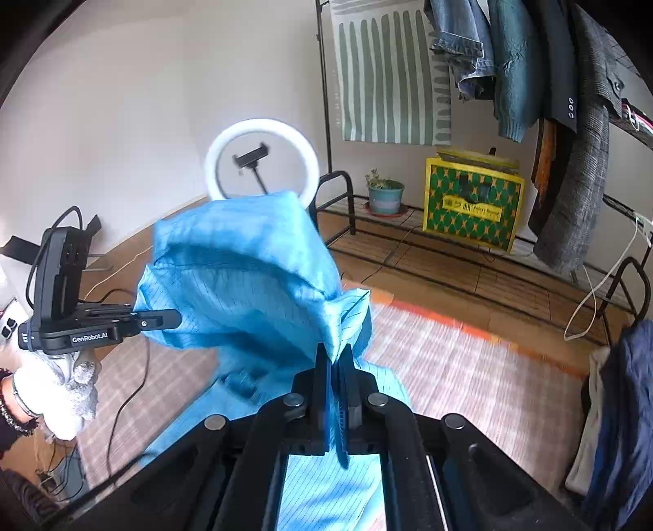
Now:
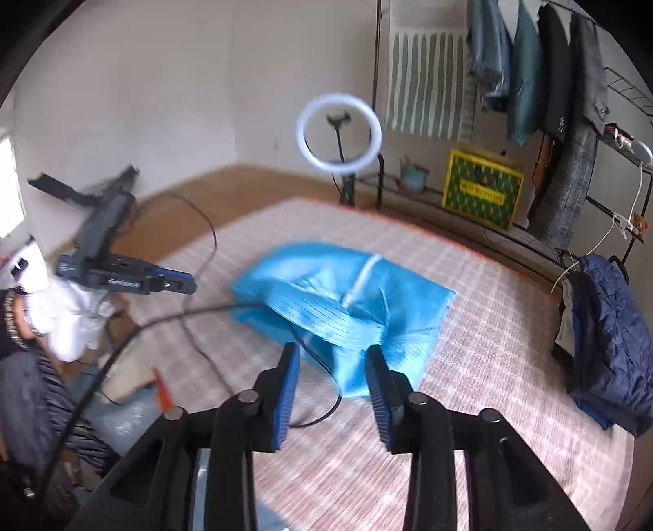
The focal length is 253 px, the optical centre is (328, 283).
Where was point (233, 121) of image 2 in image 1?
[196, 151]
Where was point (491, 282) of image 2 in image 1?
[486, 387]
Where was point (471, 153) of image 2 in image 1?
[452, 159]
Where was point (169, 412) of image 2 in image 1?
on the gripper
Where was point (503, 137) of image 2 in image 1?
[494, 133]
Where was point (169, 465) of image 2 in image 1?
on the gripper
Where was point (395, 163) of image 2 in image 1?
[362, 181]
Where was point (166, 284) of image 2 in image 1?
moved
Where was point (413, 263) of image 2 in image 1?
hidden
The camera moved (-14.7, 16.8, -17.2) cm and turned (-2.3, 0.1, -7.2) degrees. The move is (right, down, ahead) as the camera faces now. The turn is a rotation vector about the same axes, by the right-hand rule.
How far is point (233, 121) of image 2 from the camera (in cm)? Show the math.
Match in image 1: (196, 151)
Lens distortion: too large to triangulate
Depth ≈ 225.1 cm
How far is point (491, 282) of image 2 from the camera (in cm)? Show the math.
Match in image 1: (486, 387)
Lens distortion: too large to triangulate
Depth ≈ 46.9 cm
